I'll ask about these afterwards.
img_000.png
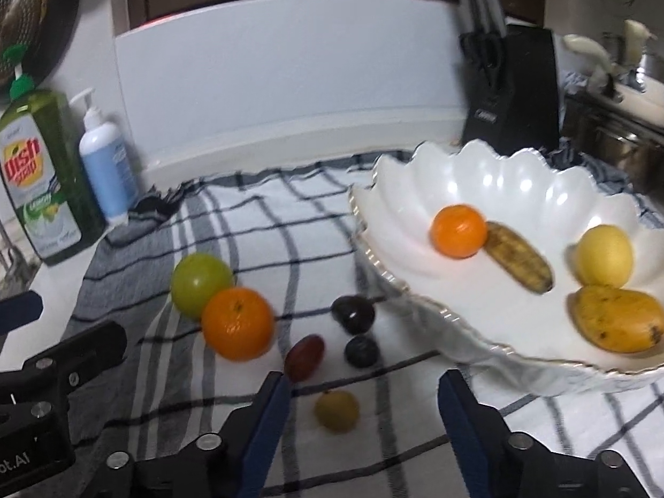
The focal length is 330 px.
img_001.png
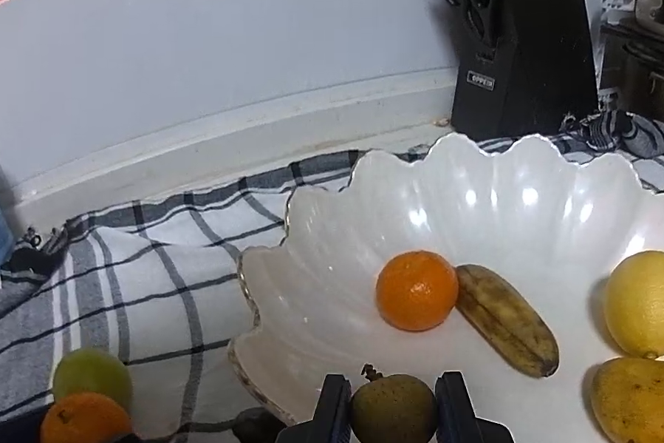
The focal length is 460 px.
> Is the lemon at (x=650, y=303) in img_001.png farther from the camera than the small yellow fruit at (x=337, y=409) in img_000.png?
Yep
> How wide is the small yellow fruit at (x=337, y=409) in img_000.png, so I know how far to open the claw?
24 mm
